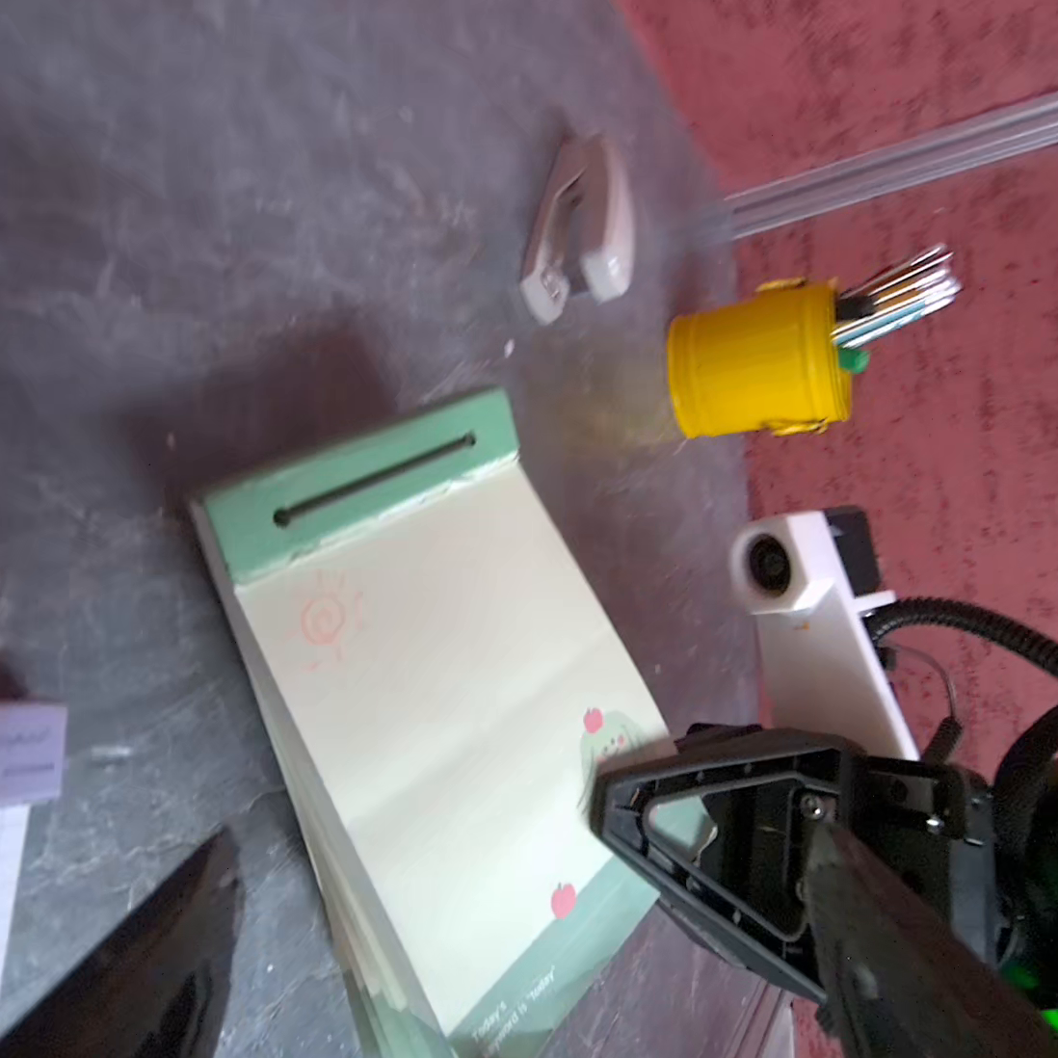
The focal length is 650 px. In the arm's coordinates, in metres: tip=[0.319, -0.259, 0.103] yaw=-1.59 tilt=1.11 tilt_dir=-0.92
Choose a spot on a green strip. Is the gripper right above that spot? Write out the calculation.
Green strip: pixel (297, 505)
Where the gripper would land: (142, 759)
Error right in the image ≈ 0.016 m
Error up in the image ≈ 0.055 m
Image right, in the arm's axes = (cos(yaw), sin(yaw)) = (cos(-1.59), sin(-1.59)) = (-0.019, -1.000)
Image up, in the arm's axes = (-sin(yaw), cos(yaw)) = (1.000, -0.019)
Move = error right * image right + error up * image up = 0.016 * (-0.019, -1.000) + 0.055 * (1.000, -0.019) = (0.055, -0.017) m
Target = tip + move = (0.319, -0.259) + (0.055, -0.017) = (0.374, -0.276) m
Distance to move = sqrt(0.055^2 + (-0.017)^2) = 0.058 m
Lined up (within 0.02 m)? 0.058 >= 0.02, so no
